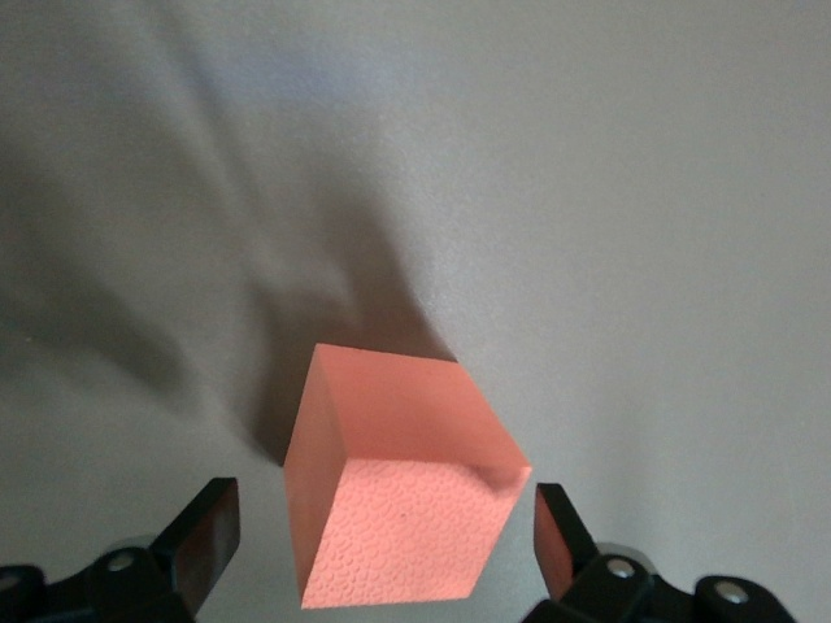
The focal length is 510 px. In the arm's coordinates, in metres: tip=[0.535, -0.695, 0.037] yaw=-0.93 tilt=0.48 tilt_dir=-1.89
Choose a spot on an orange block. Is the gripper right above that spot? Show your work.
Orange block: pixel (404, 499)
Spot straight below the gripper: (388, 507)
Error right in the image ≈ 0.002 m
Error up in the image ≈ 0.020 m
Image right, in the arm's axes = (cos(yaw), sin(yaw)) = (cos(-0.93), sin(-0.93)) = (0.598, -0.802)
Image up, in the arm's axes = (-sin(yaw), cos(yaw)) = (0.802, 0.598)
Move = error right × image right + error up × image up = 0.002 × (0.598, -0.802) + 0.020 × (0.802, 0.598) = (0.017, 0.010) m
Target = tip + move = (0.535, -0.695) + (0.017, 0.010) = (0.552, -0.685) m
Distance to move = √(0.017² + 0.010²) = 0.01972 m
Lined up (within 0.02 m)? 0.01972 < 0.02, so yes
